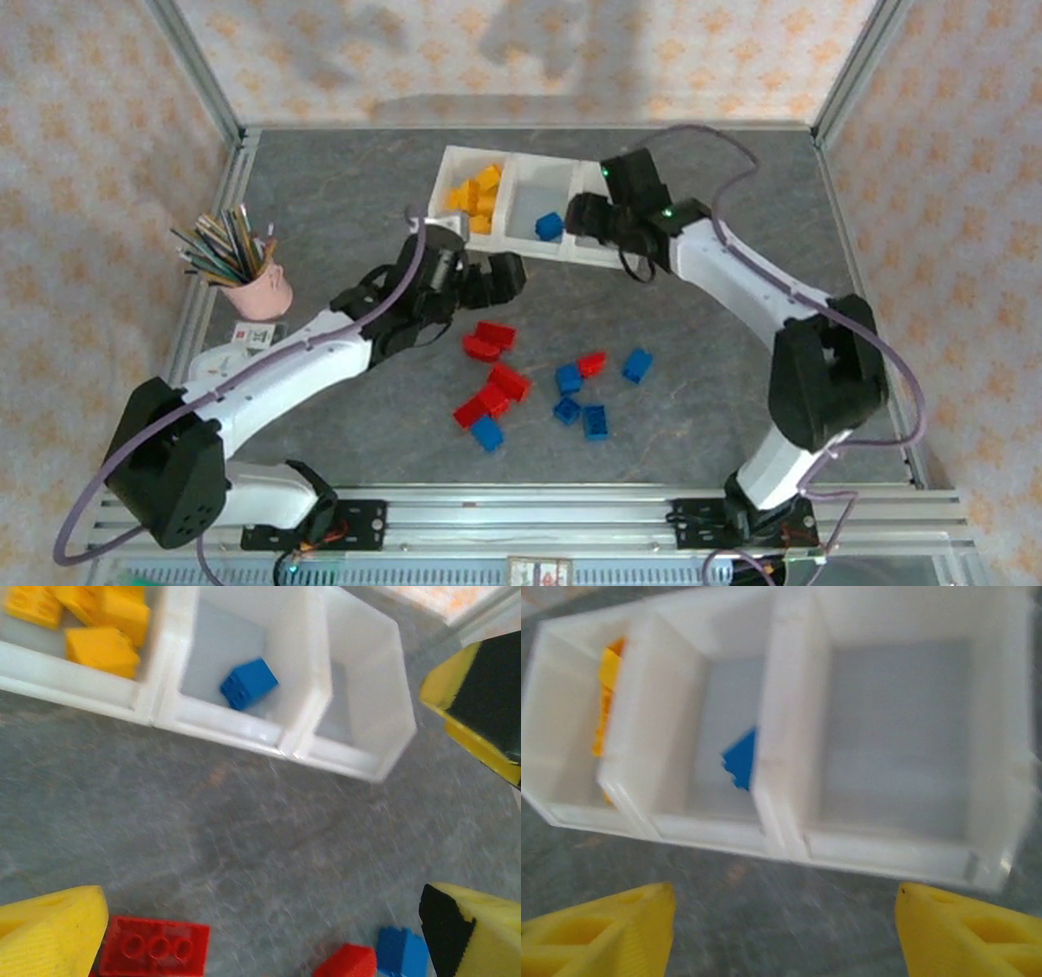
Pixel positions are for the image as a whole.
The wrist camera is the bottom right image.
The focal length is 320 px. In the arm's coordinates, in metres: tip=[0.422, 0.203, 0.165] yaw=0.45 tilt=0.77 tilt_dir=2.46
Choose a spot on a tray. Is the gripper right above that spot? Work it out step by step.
Tray: at (790, 831)
Going straight down, the gripper lands at: (854, 873)
Offset right in the image ≈ -0.032 m
Offset up in the image ≈ 0.026 m
Image right, in the arm's axes = (cos(yaw), sin(yaw)) = (cos(0.45), sin(0.45)) = (0.900, 0.435)
Image up, in the arm's axes = (-sin(yaw), cos(yaw)) = (-0.435, 0.900)
Move = offset right * image right + offset up * image up = -0.032 * (0.900, 0.435) + 0.026 * (-0.435, 0.900) = (-0.040, 0.009) m
Goal = tip + move = (0.422, 0.203) + (-0.040, 0.009) = (0.382, 0.212) m
Distance to move = sqrt((-0.040)^2 + 0.009^2) = 0.041 m
Lined up (within 0.02 m)? 0.041 >= 0.02, so no
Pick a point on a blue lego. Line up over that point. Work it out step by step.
Blue lego: at (741, 759)
Going straight down, the gripper lands at: (854, 873)
Offset right in the image ≈ -0.078 m
Offset up in the image ≈ 0.080 m
Image right, in the arm's axes = (cos(yaw), sin(yaw)) = (cos(0.45), sin(0.45)) = (0.900, 0.435)
Image up, in the arm's axes = (-sin(yaw), cos(yaw)) = (-0.435, 0.900)
Move = offset right * image right + offset up * image up = -0.078 * (0.900, 0.435) + 0.080 * (-0.435, 0.900) = (-0.105, 0.038) m
Goal = tip + move = (0.422, 0.203) + (-0.105, 0.038) = (0.317, 0.241) m
Distance to move = sqrt((-0.105)^2 + 0.038^2) = 0.112 m
Lined up before the move (within 0.02 m)? 0.112 >= 0.02, so no
